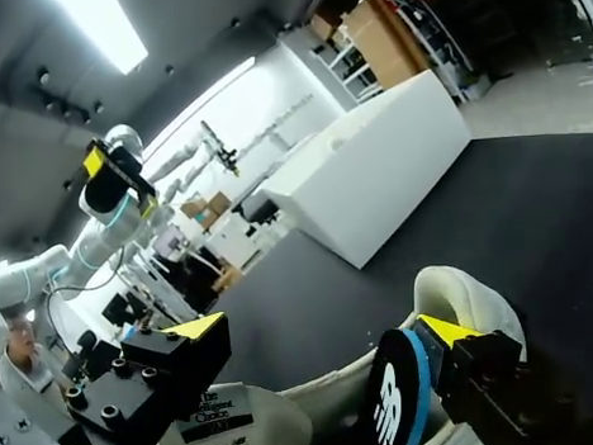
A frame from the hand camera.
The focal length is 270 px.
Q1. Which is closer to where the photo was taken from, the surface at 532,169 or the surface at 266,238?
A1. surface at 532,169

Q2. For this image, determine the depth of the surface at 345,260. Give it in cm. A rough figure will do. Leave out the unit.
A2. 41

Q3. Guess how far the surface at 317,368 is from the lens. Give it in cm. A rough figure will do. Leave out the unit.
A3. 27

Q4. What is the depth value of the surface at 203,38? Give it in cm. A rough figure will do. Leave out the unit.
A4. 361

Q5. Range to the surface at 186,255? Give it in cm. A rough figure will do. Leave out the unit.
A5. 420

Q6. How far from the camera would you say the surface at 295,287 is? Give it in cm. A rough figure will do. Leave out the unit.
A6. 46

